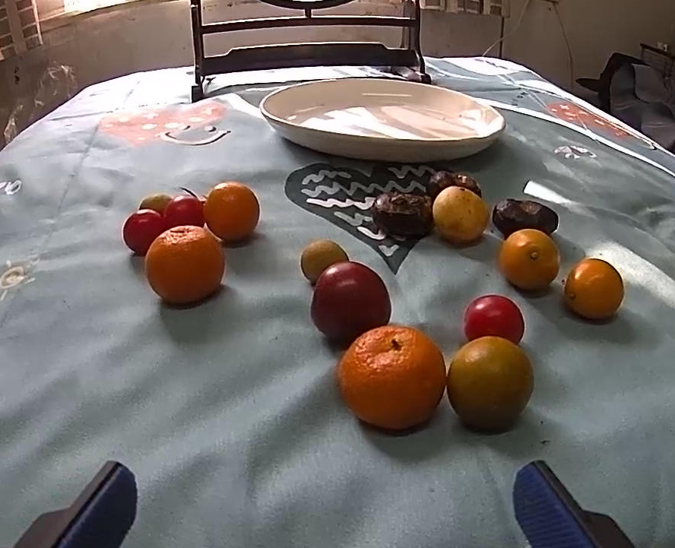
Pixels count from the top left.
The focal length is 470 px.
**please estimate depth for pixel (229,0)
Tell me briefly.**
Pixel (229,0) lies at roughly 1.129 m from the camera.

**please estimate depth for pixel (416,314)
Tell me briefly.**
Pixel (416,314) lies at roughly 0.244 m from the camera.

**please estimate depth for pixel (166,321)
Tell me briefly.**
Pixel (166,321) lies at roughly 0.239 m from the camera.

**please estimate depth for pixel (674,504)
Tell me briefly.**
Pixel (674,504) lies at roughly 0.135 m from the camera.

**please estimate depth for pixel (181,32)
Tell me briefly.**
Pixel (181,32) lies at roughly 1.144 m from the camera.

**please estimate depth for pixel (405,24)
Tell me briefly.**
Pixel (405,24) lies at roughly 0.679 m from the camera.

